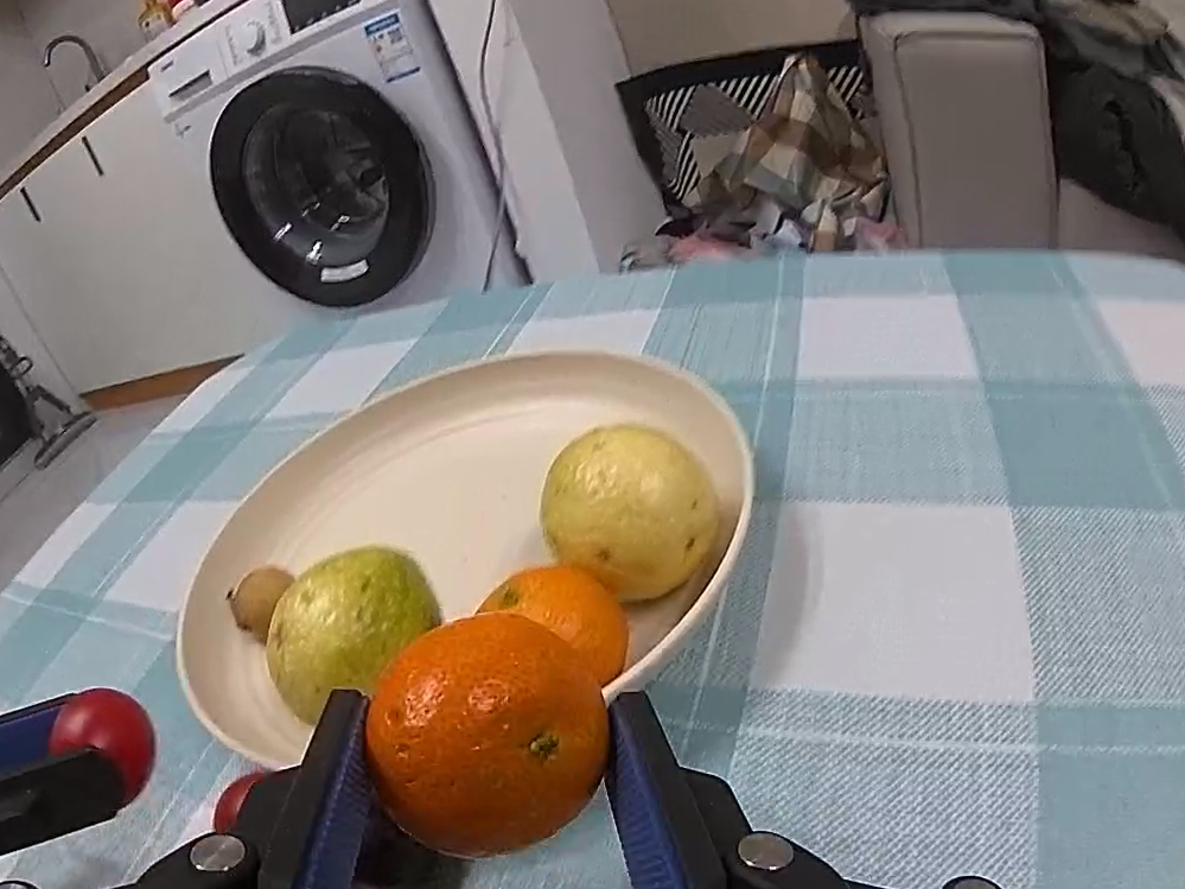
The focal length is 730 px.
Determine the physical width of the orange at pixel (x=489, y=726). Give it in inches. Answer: 1.5in
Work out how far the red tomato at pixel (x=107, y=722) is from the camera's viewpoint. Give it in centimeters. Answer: 15.8cm
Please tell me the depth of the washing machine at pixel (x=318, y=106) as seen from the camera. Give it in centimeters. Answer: 104.7cm
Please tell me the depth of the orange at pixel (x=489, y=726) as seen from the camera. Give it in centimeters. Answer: 10.3cm
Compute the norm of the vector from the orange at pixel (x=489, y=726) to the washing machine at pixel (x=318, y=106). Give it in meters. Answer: 1.243m
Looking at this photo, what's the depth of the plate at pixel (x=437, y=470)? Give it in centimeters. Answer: 29.4cm
